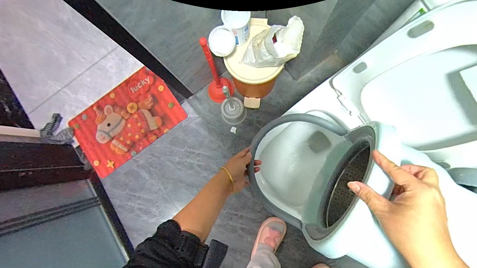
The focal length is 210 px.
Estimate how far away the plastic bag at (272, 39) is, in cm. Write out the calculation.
Opposite edges: (241, 62), (304, 28)
Physical span: about 26.5 cm
Span in pixels = sqrt((304 - 241)^2 + (62 - 28)^2) = 72 px
Distance = focal length * physical span / span in pixels = 210 * 26.5 / 72 = 77.3 cm
